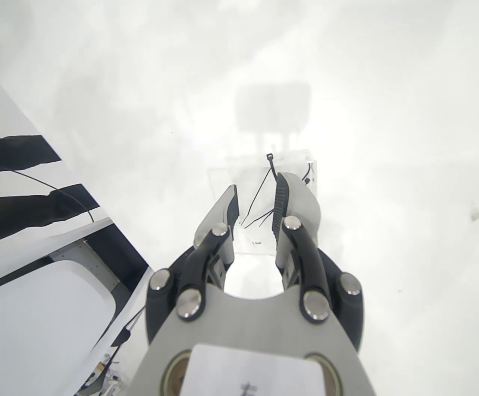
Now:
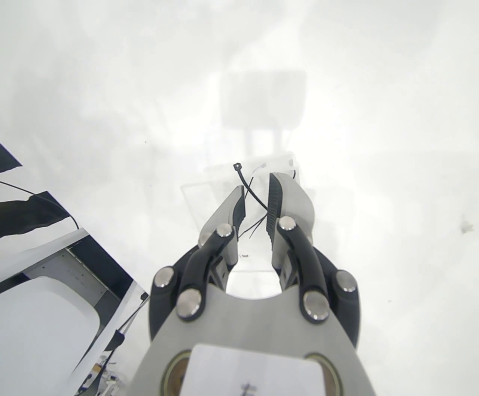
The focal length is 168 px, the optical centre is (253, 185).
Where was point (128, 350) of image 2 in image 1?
[129, 350]
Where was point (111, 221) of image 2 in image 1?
[134, 209]
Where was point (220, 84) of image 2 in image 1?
[242, 80]
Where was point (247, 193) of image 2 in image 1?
[263, 184]
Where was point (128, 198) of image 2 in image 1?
[151, 186]
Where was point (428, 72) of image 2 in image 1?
[434, 69]
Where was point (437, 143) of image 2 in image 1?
[443, 134]
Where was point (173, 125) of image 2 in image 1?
[197, 118]
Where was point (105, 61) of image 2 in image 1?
[141, 61]
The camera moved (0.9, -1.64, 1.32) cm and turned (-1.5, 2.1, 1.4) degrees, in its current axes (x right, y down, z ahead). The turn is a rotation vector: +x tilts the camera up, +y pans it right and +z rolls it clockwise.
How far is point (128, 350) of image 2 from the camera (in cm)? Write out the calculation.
In image 1: (129, 350)
Lens distortion: small
Without the rotation = (129, 350) rotated by (1.5, -2.1, -1.4) degrees = (127, 349)
Shift in x = 127 − 128 = -1 px, too small to triangulate
Depth ≈ 217.7 cm
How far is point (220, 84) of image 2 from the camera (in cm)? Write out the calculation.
In image 1: (242, 80)
Lens distortion: small
Without the rotation = (242, 80) rotated by (1.5, -2.1, -1.4) degrees = (233, 74)
Shift in x = 233 − 220 = 13 px
Pixels from centre = 233 − 253 = -20 px
Depth = (focal length × move right − pixels from centre × move ahead) / shift = (168 × 0.9 − (-20) × 1.32) / 13 = (151.2 − (-26.4)) / 13 = 177.6 / 13 = 13.7 cm
